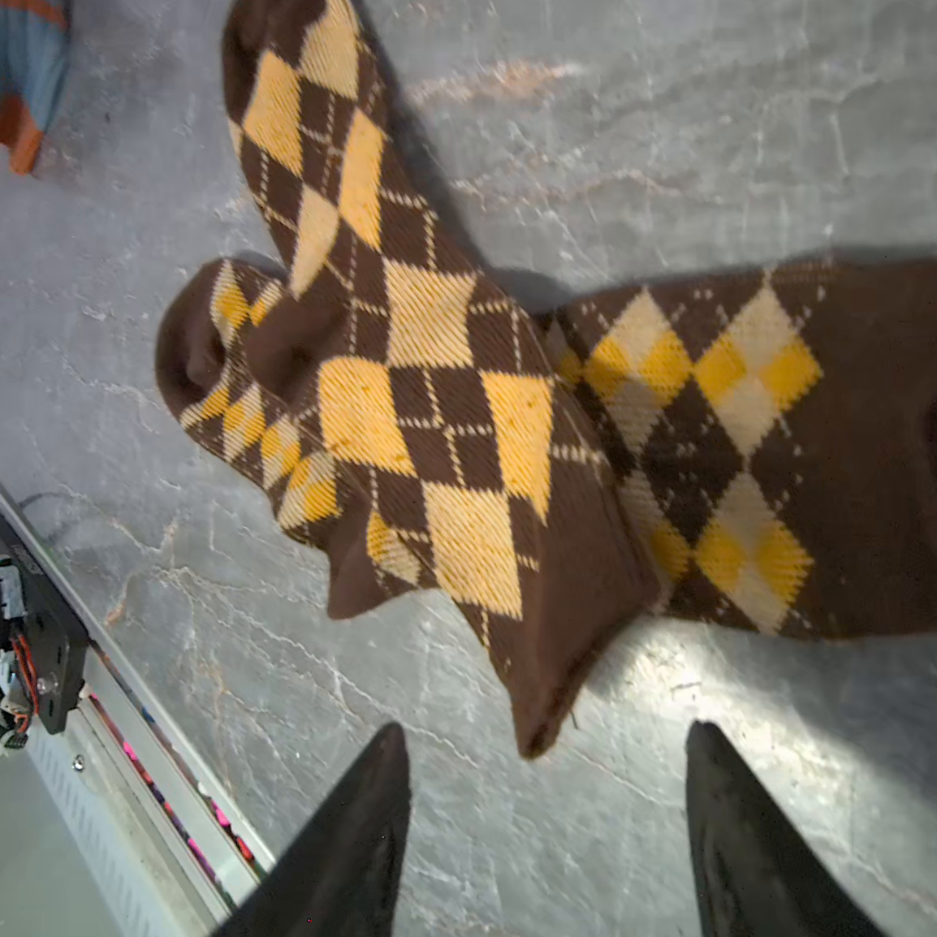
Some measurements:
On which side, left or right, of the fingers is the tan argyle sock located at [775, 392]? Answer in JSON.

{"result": "right"}

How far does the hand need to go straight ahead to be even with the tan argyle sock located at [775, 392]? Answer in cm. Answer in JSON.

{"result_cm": 5.2}

